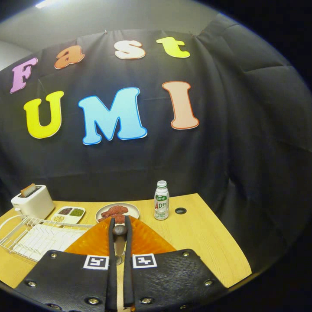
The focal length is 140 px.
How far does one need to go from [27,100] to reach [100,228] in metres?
1.03

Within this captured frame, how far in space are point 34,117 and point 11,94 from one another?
395 mm

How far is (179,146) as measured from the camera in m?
0.75

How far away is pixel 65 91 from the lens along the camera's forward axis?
0.62 meters

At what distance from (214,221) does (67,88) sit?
1.08m

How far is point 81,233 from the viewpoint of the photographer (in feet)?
1.39

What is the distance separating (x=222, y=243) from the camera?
35.7cm

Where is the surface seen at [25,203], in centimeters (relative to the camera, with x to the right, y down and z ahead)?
(-54.4, 24.1, 38.1)

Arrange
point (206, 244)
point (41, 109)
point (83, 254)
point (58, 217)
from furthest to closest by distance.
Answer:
1. point (41, 109)
2. point (58, 217)
3. point (206, 244)
4. point (83, 254)

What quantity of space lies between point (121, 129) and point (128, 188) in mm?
370

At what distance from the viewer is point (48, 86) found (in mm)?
592

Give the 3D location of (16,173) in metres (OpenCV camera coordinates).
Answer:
(-0.968, 0.136, 0.631)

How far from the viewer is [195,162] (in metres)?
0.78

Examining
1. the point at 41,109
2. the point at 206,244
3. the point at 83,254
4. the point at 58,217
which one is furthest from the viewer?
the point at 41,109

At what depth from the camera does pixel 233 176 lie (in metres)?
0.78

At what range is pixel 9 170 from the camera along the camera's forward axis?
611 mm

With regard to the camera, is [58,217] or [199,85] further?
[199,85]

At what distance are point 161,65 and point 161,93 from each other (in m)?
0.22

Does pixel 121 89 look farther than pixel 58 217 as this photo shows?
Yes

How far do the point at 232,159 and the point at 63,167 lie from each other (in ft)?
3.32

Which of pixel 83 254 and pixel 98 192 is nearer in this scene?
pixel 83 254

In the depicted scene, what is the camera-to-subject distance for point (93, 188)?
2.404 ft

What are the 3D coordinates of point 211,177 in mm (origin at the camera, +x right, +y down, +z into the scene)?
(346, 141, 814)
